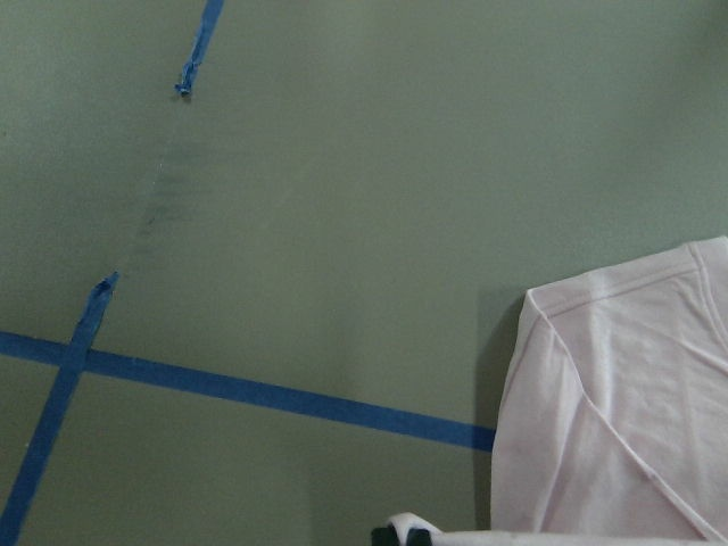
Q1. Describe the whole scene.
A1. A plain grey-green surface is marked with strips of blue tape, two of which cross at the left. A piece of pale pink fabric with visible seams or folds lies at the lower right. A bit of pale material and something dark show at the bottom edge.

Q2. i need the depth for point (106, 175)
In centimetres, please.
A2. 27.2 cm

Q3. I'd like the distance from the camera to point (332, 163). In centimetres, please.
A3. 28.2 cm

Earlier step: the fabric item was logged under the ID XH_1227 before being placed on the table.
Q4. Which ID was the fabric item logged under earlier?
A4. The fabric item was logged under the ID XH_1227.

Q5. Could you estimate how far the point near (614, 410) is from the camera? In centimetres, please.
A5. 24.0 cm

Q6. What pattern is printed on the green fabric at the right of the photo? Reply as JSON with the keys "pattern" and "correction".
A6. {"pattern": null, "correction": "The fabric at the right is pale pink, not green, and it looks plain with no printed pattern."}

Q7. How far does the camera sit from point (414, 305)? In centimetres, please.
A7. 25.5 cm

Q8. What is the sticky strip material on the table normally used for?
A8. Marking or masking surfaces

